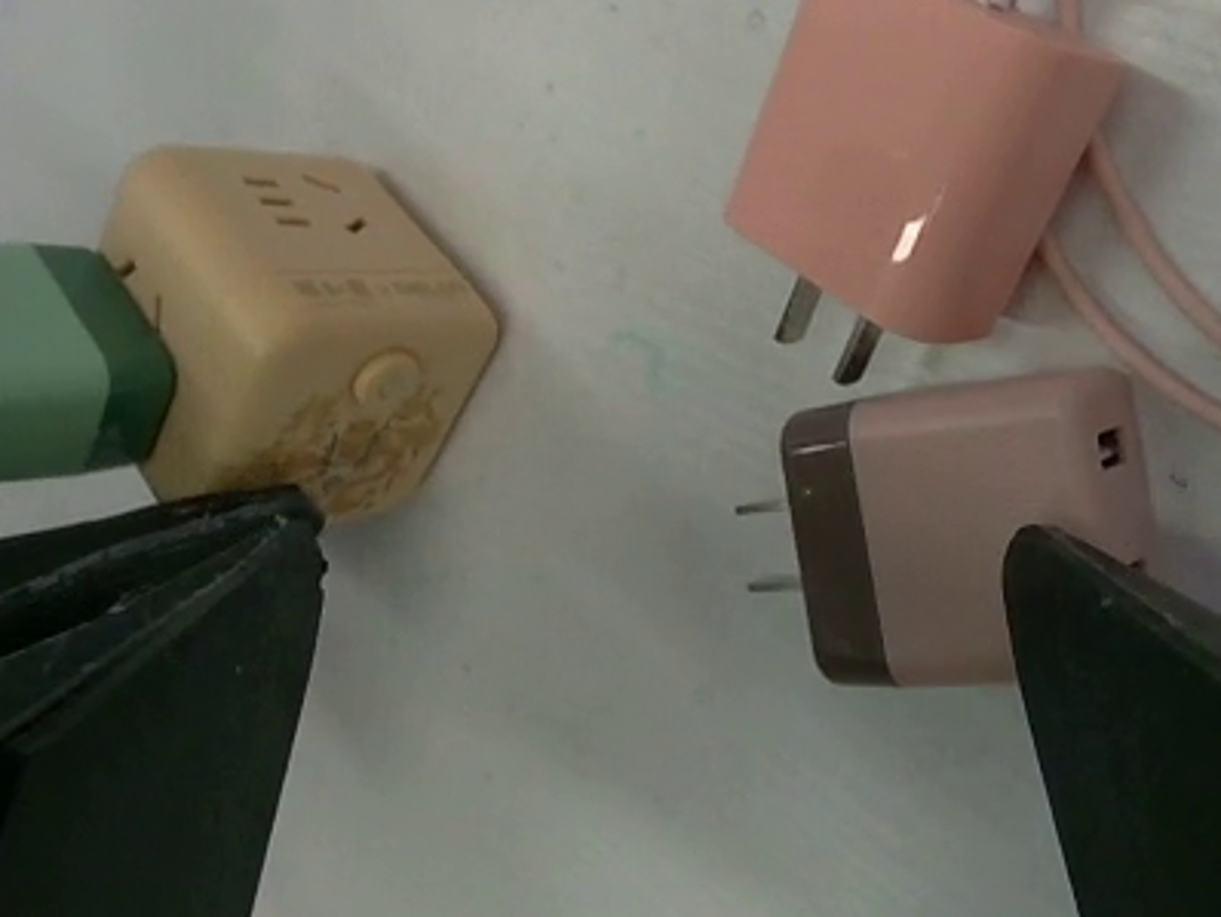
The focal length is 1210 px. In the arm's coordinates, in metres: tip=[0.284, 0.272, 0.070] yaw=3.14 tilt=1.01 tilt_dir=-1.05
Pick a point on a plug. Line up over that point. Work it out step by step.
Plug: pixel (909, 486)
Spot straight below the gripper: (799, 527)
Error right in the image ~ 0.017 m
Error up in the image ~ 0.007 m
Image right, in the arm's axes = (cos(yaw), sin(yaw)) = (cos(3.14), sin(3.14)) = (-1.000, 0.002)
Image up, in the arm's axes = (-sin(yaw), cos(yaw)) = (-0.002, -1.000)
Move = error right * image right + error up * image up = 0.017 * (-1.000, 0.002) + 0.007 * (-0.002, -1.000) = (-0.017, -0.007) m
Target = tip + move = (0.284, 0.272) + (-0.017, -0.007) = (0.267, 0.265) m
Length of the move = sqrt((-0.017)**2 + (-0.007)**2) = 0.018 m
Lined up before moving (within 0.02 m)? 0.018 < 0.02, so yes
